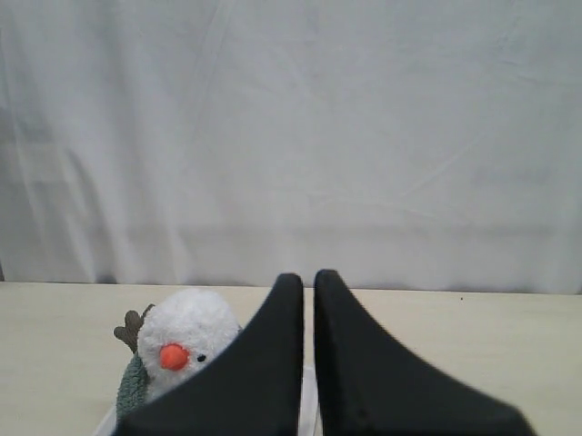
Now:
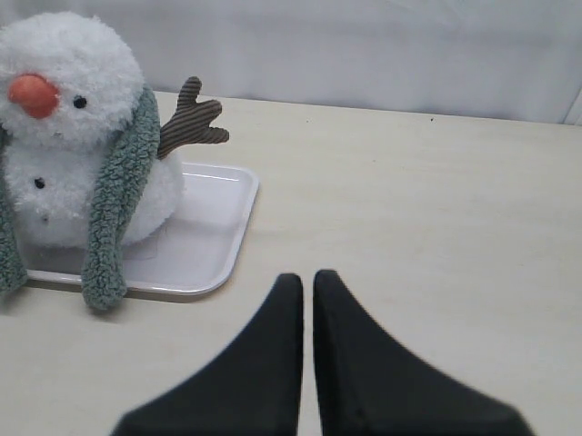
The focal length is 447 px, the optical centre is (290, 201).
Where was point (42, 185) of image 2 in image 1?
hidden
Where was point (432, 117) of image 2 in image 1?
[461, 296]
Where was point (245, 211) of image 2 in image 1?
[311, 410]
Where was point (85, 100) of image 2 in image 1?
[204, 356]
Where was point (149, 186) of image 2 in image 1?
hidden
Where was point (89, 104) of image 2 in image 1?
[207, 358]
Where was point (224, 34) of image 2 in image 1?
[282, 242]
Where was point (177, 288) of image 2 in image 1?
out of view
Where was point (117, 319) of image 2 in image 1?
out of view
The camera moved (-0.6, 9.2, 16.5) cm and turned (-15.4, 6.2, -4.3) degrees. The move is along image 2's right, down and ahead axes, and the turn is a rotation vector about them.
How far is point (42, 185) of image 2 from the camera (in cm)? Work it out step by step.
In image 1: hidden, so can't triangulate
Depth by eye ≈ 33.0 cm
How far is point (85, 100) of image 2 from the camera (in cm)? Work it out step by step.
In image 1: (204, 356)
Lens distortion: small
Without the rotation = (204, 356) rotated by (15.4, -6.2, 4.3) degrees = (152, 224)
Disparity in y = 224 - 100 = 124 px
Pixels from centre = 224 - 201 = 23 px
Depth = (focal length × move down - pixels from centre × move ahead) / disparity = (447 × 9.2 - 23 × 16.5) / 124 = (4112.4 - 379.5) / 124 = 3732.9 / 124 = 30.1 cm
